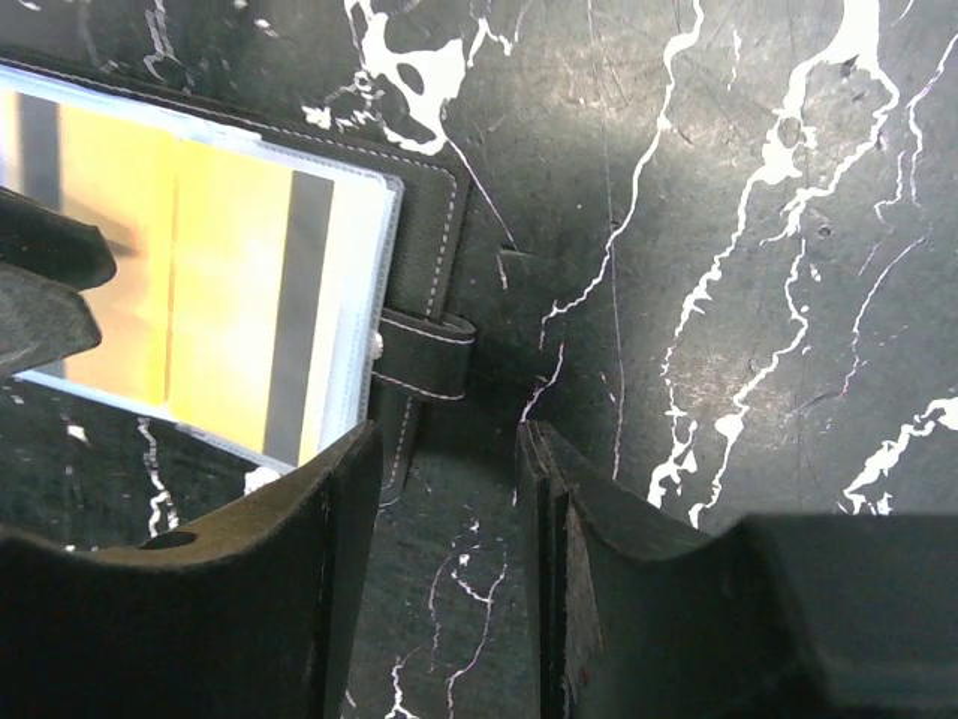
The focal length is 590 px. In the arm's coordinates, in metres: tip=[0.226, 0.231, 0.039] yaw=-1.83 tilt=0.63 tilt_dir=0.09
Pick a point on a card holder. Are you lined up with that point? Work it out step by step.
Card holder: at (421, 367)
Where the gripper would land if it went straight down: (471, 397)
Offset right in the picture ≈ -0.013 m
Offset up in the picture ≈ 0.010 m
Picture right, in the arm's axes = (cos(yaw), sin(yaw)) = (cos(-1.83), sin(-1.83)) = (-0.256, -0.967)
Picture up, in the arm's axes = (-sin(yaw), cos(yaw)) = (0.967, -0.256)
Move = offset right × picture right + offset up × picture up = -0.013 × (-0.256, -0.967) + 0.010 × (0.967, -0.256) = (0.013, 0.010) m
Target = tip + move = (0.226, 0.231) + (0.013, 0.010) = (0.239, 0.241) m
Distance to move = √(0.013² + 0.010²) = 0.016 m
Lined up (within 0.02 m)? 0.016 < 0.02, so yes
